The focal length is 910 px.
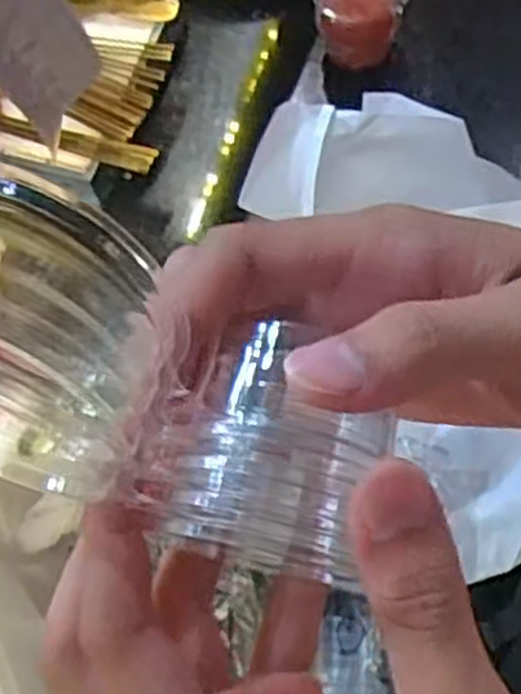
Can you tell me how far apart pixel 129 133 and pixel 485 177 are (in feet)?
0.848

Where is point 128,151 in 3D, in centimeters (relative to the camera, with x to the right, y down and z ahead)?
(-8.6, -12.7, 59.4)

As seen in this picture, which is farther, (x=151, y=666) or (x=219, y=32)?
(x=219, y=32)

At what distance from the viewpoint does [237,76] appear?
2.141 feet

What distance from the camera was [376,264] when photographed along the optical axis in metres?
0.215

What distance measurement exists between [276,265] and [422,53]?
0.471 meters

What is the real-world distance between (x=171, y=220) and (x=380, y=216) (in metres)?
0.414

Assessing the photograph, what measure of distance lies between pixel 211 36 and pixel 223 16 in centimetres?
1.9

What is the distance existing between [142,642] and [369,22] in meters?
0.505

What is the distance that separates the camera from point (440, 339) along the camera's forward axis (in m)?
0.193

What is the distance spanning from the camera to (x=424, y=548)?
185 mm

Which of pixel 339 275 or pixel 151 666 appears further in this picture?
pixel 339 275

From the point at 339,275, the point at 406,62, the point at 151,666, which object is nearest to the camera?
the point at 151,666

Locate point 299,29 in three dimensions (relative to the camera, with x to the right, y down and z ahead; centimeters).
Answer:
(2.9, -23.7, 67.9)

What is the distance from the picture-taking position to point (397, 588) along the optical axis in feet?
0.603

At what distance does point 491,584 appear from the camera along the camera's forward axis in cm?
44.6

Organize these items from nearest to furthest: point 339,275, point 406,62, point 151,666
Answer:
point 151,666
point 339,275
point 406,62

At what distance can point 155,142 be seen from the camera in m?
0.635

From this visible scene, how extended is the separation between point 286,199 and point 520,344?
24.3 cm

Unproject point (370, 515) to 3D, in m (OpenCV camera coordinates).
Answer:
(0.022, 0.034, 0.184)

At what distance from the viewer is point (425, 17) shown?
65.0cm

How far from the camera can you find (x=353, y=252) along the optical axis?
0.708 ft
